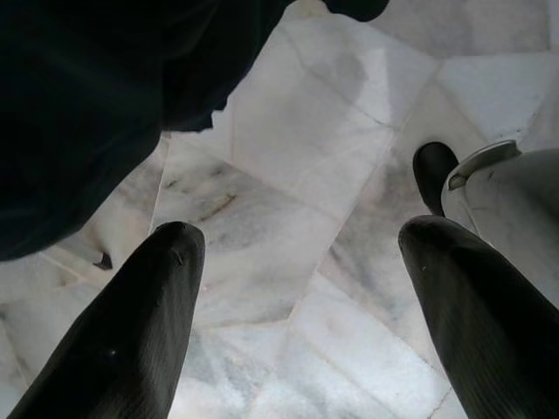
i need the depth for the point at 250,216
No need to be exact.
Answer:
Around 66 cm.
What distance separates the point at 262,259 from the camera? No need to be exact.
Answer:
Around 67 cm.
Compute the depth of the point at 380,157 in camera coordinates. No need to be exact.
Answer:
Around 61 cm.
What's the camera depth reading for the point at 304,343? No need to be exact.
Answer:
Around 67 cm.
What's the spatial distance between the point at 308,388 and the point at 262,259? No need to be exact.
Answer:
Around 27 cm.
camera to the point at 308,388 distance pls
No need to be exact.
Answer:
Around 68 cm.
